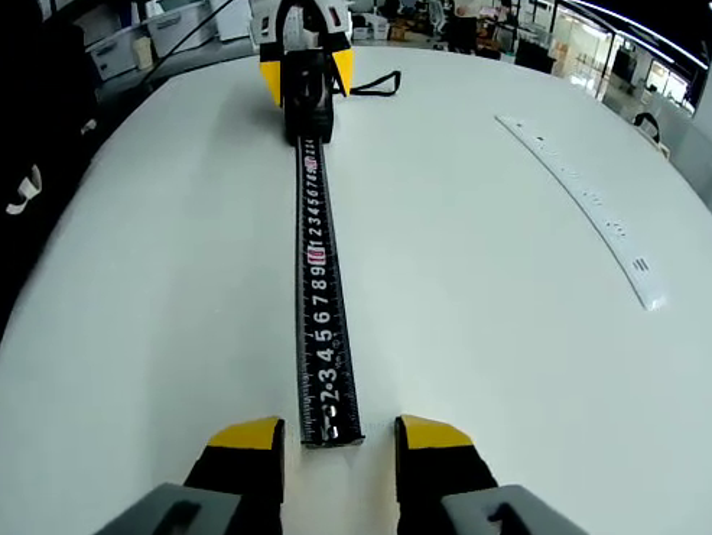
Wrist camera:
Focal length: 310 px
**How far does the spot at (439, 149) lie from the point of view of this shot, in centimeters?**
26.7 cm

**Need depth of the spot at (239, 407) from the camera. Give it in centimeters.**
12.5 cm

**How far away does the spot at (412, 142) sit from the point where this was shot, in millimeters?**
273 mm

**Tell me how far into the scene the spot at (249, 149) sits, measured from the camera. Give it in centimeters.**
26.4 cm

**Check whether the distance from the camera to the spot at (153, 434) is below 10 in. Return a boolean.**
true

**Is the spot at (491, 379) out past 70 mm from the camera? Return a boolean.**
true

